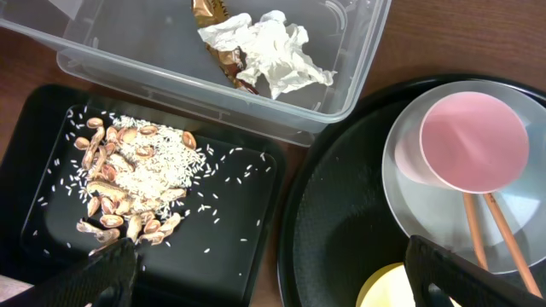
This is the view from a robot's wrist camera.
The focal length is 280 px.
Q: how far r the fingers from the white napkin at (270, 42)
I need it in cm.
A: 22.5 cm
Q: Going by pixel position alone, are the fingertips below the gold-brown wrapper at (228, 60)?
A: yes
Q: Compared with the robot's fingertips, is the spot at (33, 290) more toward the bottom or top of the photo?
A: bottom
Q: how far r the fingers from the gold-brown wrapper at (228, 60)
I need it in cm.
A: 23.5 cm
